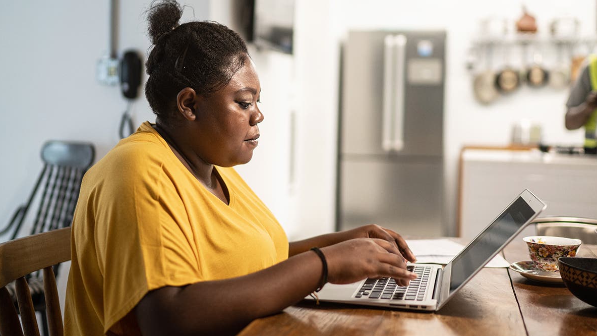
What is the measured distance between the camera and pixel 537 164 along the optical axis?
3.46 metres

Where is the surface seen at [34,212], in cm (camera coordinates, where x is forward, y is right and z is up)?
(258, -124, -21)

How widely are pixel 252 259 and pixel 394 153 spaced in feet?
11.9

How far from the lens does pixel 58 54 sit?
248cm

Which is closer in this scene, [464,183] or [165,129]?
[165,129]

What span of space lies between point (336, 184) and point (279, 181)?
149cm

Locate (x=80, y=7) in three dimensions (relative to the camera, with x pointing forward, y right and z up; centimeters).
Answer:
(243, -96, 71)

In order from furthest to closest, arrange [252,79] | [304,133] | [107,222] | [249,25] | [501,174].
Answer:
1. [304,133]
2. [501,174]
3. [249,25]
4. [252,79]
5. [107,222]

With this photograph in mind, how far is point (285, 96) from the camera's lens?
3630mm

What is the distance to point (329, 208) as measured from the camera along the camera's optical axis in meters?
4.72

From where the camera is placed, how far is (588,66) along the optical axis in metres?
3.25

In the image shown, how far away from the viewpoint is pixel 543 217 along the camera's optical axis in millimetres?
1507

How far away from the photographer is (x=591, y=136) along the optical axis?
3444 mm

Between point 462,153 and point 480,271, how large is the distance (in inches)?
143

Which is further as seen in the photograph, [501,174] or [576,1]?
[576,1]

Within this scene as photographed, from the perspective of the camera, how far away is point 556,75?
4.74 metres

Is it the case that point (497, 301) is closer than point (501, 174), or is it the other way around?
point (497, 301)

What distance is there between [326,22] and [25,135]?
2.65 meters

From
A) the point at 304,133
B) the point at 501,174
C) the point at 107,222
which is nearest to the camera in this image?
the point at 107,222

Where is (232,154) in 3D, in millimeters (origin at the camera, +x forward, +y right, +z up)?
(1123, -135, 28)

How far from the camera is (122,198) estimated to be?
0.88 metres

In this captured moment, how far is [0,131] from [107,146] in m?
0.58

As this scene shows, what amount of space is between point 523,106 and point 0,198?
4118mm
